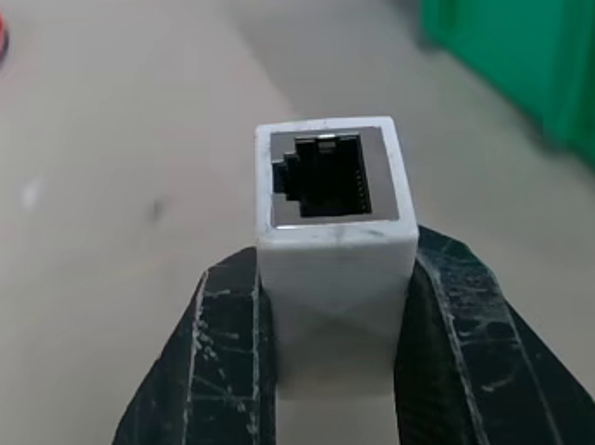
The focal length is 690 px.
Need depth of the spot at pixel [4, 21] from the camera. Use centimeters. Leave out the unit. 37.6
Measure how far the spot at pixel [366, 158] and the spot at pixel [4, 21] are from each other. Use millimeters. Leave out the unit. 353
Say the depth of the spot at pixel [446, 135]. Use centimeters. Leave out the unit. 24.5
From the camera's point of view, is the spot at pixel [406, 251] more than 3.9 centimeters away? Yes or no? Yes
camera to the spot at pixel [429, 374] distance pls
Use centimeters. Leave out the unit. 7.0
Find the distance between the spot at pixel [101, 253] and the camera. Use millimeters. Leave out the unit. 209
